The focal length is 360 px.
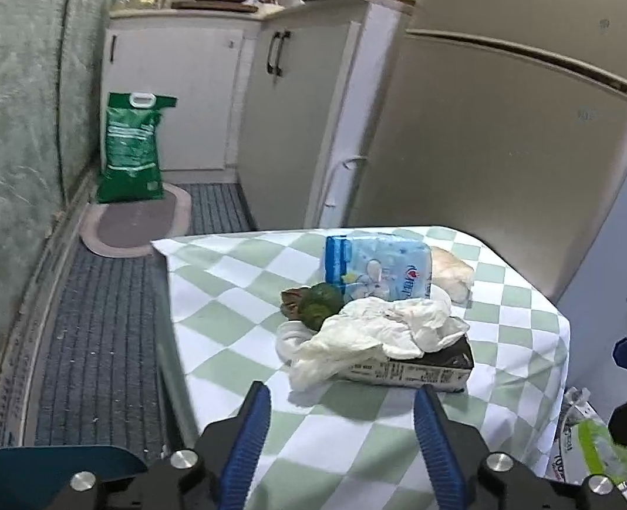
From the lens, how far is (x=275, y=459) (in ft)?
0.427

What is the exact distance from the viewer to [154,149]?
48.52 inches

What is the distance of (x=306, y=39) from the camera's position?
705 mm

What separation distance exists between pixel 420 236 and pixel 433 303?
0.180 meters

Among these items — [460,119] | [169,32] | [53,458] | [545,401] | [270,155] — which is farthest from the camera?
[169,32]

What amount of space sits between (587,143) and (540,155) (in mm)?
54

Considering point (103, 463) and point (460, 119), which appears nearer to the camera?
point (103, 463)

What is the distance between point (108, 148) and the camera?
1141 millimetres

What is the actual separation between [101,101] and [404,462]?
1471mm

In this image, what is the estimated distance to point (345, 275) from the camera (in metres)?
0.226

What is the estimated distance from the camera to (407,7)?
49.7 cm

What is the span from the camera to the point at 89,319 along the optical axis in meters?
0.734

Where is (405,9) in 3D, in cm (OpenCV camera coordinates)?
(14.5, -42.8, 49.8)

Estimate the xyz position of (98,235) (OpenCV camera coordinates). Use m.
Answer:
(-0.691, -0.082, 1.010)

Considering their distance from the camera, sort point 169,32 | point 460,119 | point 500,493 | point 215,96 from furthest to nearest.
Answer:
point 215,96 → point 169,32 → point 460,119 → point 500,493

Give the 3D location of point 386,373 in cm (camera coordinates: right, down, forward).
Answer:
(3.6, 6.0, 17.2)

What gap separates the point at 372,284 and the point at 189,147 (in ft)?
4.409

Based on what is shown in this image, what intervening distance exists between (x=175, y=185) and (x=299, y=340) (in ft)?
4.508

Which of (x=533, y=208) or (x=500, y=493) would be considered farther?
(x=533, y=208)

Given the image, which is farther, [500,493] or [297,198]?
[297,198]

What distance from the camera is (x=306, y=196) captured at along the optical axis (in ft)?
2.299

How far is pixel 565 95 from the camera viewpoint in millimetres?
250

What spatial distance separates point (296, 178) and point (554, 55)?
571 millimetres
